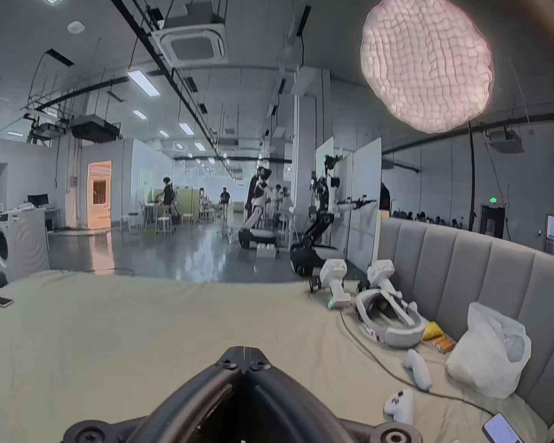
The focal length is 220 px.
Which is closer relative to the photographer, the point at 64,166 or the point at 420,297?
the point at 420,297

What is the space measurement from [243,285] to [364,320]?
56.2 centimetres

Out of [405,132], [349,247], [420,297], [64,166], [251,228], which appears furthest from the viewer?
[405,132]

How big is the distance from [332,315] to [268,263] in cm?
248.4

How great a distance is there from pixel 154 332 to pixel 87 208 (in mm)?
7402

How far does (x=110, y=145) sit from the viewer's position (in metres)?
5.52

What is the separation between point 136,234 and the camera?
4763mm

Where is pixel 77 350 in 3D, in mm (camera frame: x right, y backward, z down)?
(-507, -334, 318)

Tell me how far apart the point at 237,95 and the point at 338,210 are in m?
5.78

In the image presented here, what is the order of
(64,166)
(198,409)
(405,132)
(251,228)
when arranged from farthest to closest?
(405,132) → (64,166) → (251,228) → (198,409)

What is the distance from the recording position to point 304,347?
1.783 feet

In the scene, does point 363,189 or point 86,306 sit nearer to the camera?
point 86,306

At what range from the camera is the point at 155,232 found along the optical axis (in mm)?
5103

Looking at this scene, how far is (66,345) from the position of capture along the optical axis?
336 millimetres

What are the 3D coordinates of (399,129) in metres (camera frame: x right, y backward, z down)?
(4.268, -6.638, -3.246)

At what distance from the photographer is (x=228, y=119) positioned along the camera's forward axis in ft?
23.34

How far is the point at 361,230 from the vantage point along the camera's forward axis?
304.5cm

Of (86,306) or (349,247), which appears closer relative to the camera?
(86,306)

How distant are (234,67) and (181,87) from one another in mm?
1697

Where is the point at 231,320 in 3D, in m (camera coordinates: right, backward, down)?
(-0.145, -0.658, 0.321)

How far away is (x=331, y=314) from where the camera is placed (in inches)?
29.78

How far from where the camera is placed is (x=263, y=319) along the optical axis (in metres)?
0.69

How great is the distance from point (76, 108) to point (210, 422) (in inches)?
325.24
